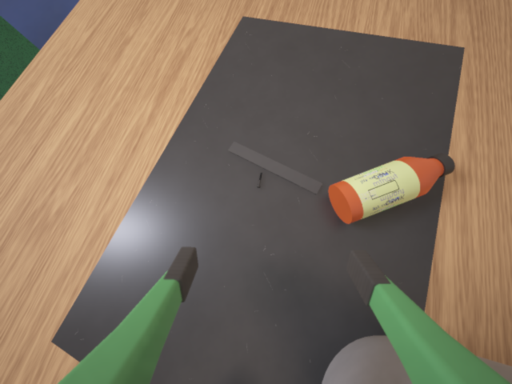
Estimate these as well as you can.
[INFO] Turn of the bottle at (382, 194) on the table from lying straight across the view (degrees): 20°
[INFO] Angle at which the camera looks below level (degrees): 70°
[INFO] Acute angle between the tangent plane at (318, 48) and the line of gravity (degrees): 90°
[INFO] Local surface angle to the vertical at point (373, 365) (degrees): 10°
